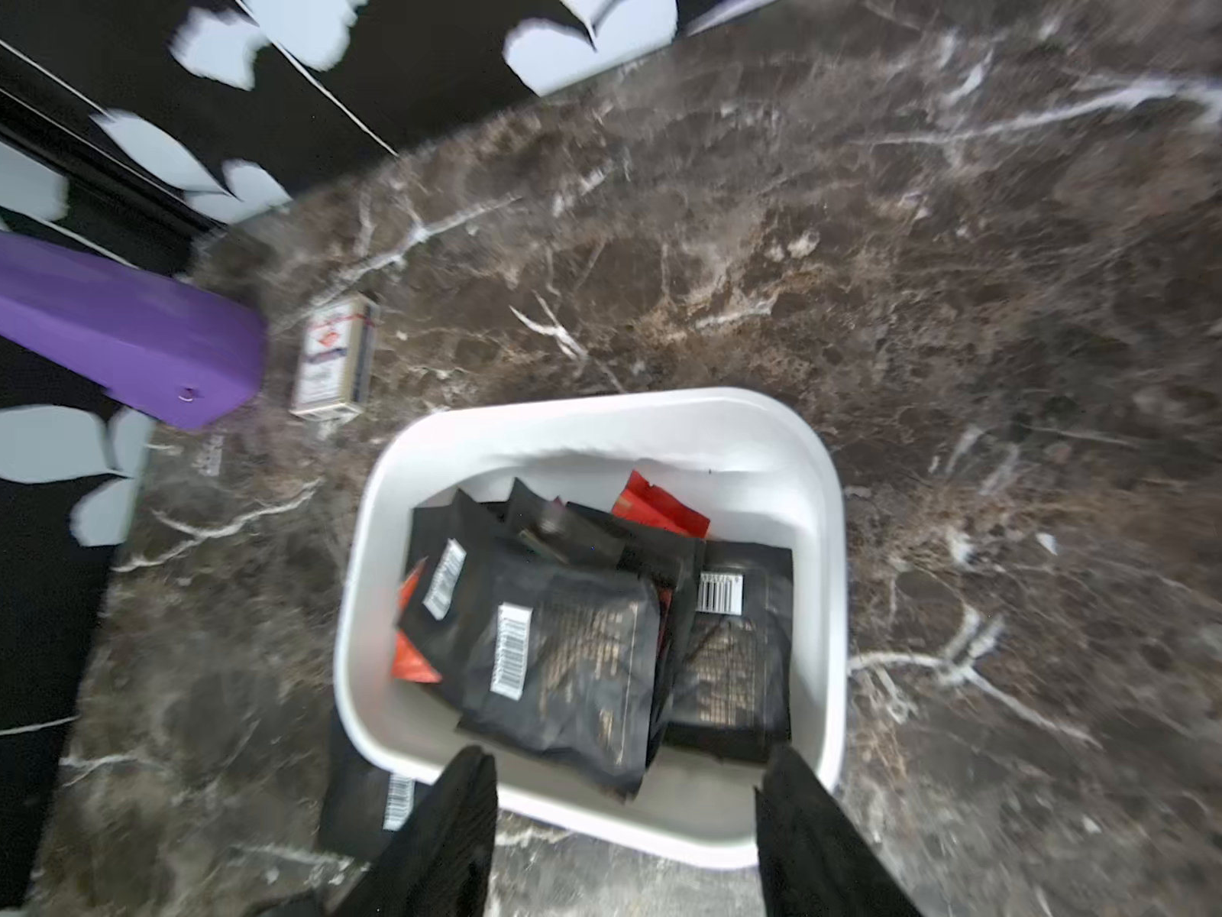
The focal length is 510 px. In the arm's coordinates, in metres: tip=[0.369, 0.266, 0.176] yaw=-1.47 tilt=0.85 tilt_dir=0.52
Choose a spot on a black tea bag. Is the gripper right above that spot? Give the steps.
Black tea bag: pixel (730, 692)
Where the gripper would land: (761, 689)
Gap right in the image: about -0.013 m
Gap up in the image: about -0.003 m
Image right, in the arm's axes = (cos(yaw), sin(yaw)) = (cos(-1.47), sin(-1.47)) = (0.101, -0.995)
Image up, in the arm's axes = (-sin(yaw), cos(yaw)) = (0.995, 0.101)
Move = gap right * image right + gap up * image up = -0.013 * (0.101, -0.995) + (-0.003) * (0.995, 0.101) = (-0.004, 0.013) m
New position = tip + move = (0.369, 0.266) + (-0.004, 0.013) = (0.365, 0.279) m
Length of the move = sqrt((-0.004)^2 + 0.013^2) = 0.014 m
Lined up (within 0.02 m)? 0.014 < 0.02, so yes
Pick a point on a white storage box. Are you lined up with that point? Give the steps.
White storage box: pixel (725, 447)
Where the gripper would land: (761, 689)
Gap right in the image: about -0.008 m
Gap up in the image: about 0.102 m
Image right, in the arm's axes = (cos(yaw), sin(yaw)) = (cos(-1.47), sin(-1.47)) = (0.101, -0.995)
Image up, in the arm's axes = (-sin(yaw), cos(yaw)) = (0.995, 0.101)
Move = gap right * image right + gap up * image up = -0.008 * (0.101, -0.995) + 0.102 * (0.995, 0.101) = (0.101, 0.018) m
New position = tip + move = (0.369, 0.266) + (0.101, 0.018) = (0.470, 0.284) m
Length of the move = sqrt(0.101^2 + 0.018^2) = 0.103 m
Lined up (within 0.02 m)? 0.103 >= 0.02, so no
